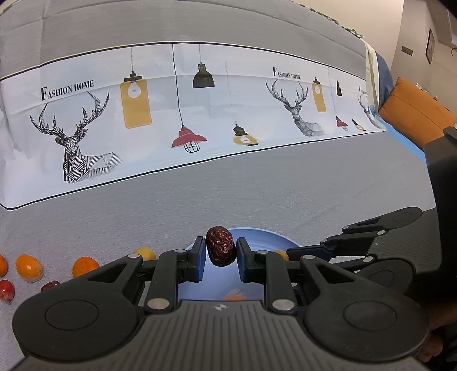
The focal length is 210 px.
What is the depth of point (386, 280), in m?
0.085
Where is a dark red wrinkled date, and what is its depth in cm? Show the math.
Position in the image: (219, 240)
Opposite edges: (215, 226), (225, 266)
Size in pixels = sqrt((225 - 215)**2 + (266 - 226)**2) = 41 px
Physical size ~ 3.1 cm
Distance = focal length * physical size / size in pixels = 210 * 3.1 / 41 = 15.9 cm
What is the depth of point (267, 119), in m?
0.567
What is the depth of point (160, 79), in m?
0.426
